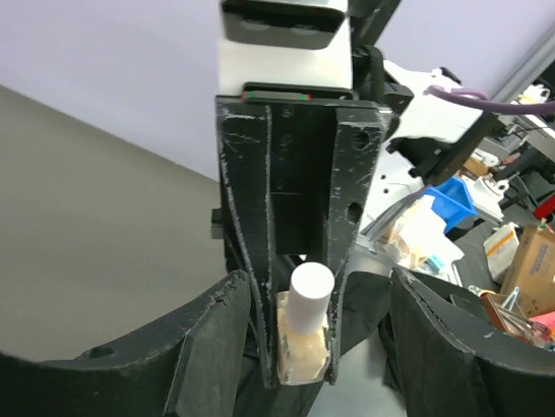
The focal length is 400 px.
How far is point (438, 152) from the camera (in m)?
0.50
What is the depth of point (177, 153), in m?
0.80
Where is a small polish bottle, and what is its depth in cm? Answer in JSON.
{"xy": [304, 353], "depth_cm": 16.3}
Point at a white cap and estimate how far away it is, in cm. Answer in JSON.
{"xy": [313, 279], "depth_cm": 14.4}
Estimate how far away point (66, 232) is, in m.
0.56
